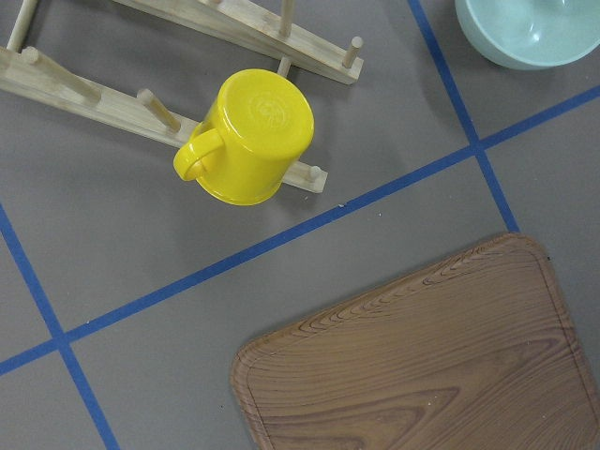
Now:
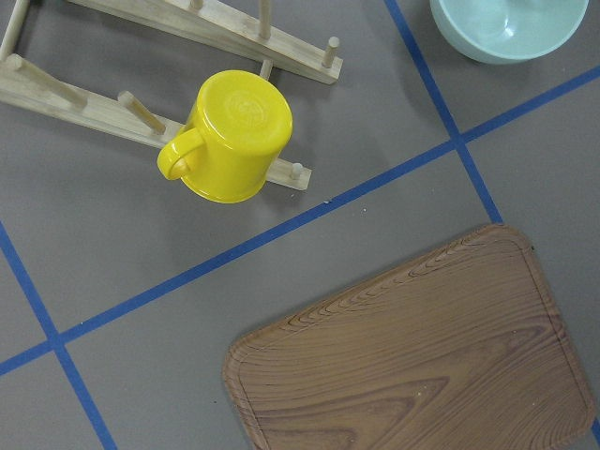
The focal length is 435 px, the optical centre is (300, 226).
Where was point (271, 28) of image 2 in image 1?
[292, 25]
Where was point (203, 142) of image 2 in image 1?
[223, 143]
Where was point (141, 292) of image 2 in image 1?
[149, 293]
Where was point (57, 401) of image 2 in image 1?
[61, 401]
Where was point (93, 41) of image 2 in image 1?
[106, 32]
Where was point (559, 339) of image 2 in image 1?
[572, 352]
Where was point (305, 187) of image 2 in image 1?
[320, 190]
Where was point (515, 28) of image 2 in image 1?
[539, 34]
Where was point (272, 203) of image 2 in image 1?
[285, 205]
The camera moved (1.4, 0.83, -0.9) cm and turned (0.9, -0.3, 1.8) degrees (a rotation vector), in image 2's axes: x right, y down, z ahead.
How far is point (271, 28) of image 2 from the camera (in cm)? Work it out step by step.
Match in image 1: (292, 25)
Lens distortion: small
With the camera's turn undone = (292, 25) rotated by (-0.9, 0.3, -1.8) degrees = (288, 34)
Parallax in x = 288 - 271 = 17 px
Pixels from centre = 288 - 300 = -12 px
Depth = (focal length · move right - pixels from centre · move ahead) / parallax = (435 · 1.4 - (-12) · (-0.9)) / 17 = (609 - 10.8) / 17 = 598.2 / 17 = 35.2 cm
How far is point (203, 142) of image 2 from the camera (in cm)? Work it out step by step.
Match in image 1: (223, 143)
Lens distortion: small
With the camera's turn undone = (223, 143) rotated by (-0.9, 0.3, -1.8) degrees = (223, 153)
Parallax in x = 223 - 203 = 20 px
Pixels from centre = 223 - 300 = -77 px
Depth = (focal length · move right - pixels from centre · move ahead) / parallax = (435 · 1.4 - (-77) · (-0.9)) / 20 = (609 - 69.3) / 20 = 539.7 / 20 = 27.0 cm
